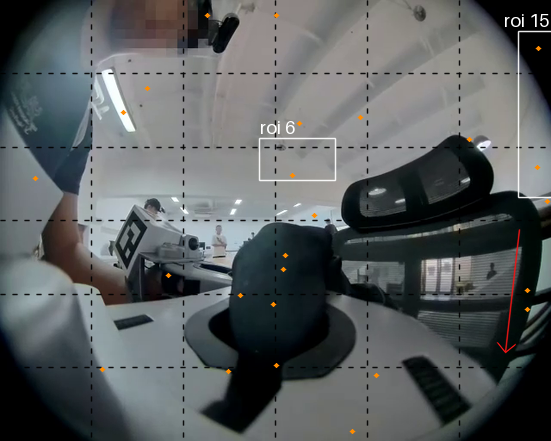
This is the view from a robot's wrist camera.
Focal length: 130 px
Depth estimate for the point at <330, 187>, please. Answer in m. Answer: 4.54 m
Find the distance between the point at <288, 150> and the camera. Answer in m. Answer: 3.77 m
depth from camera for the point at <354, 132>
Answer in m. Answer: 2.77 m
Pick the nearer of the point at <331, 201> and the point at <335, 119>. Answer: The point at <335, 119>
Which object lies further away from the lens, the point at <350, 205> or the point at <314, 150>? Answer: The point at <314, 150>
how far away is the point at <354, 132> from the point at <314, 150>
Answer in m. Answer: 1.28 m
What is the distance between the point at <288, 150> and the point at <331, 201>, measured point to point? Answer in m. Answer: 2.35 m
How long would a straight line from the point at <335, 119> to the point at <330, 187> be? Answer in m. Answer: 2.42 m
